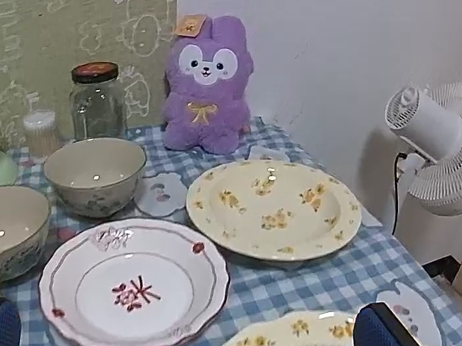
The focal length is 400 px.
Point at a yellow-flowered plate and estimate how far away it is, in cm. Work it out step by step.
Pixel: (258, 207)
Edges: (186, 202), (360, 219)
Apparent span = √((360 − 186)² + (219 − 202)²) = 175 px
Real span ≈ 20.1 cm
Distance from the camera = focal length × real span ÷ apparent span = 400 × 20.1 ÷ 175 = 45.9 cm
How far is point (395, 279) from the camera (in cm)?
38.2
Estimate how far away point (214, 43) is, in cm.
59.7
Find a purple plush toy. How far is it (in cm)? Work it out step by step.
Pixel: (211, 66)
Edges: (168, 81), (245, 86)
Apparent span = √((245 − 168)² + (86 − 81)²) = 77 px
Real span ≈ 12.1 cm
Distance from the camera = focal length × real span ÷ apparent span = 400 × 12.1 ÷ 77 = 62.9 cm
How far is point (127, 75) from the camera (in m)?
0.656
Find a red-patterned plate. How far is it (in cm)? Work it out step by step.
Pixel: (134, 287)
Edges: (42, 308), (225, 266)
Apparent span = √((225 − 42)² + (308 − 266)²) = 188 px
Real span ≈ 17.2 cm
Distance from the camera = focal length × real span ÷ apparent span = 400 × 17.2 ÷ 188 = 36.6 cm
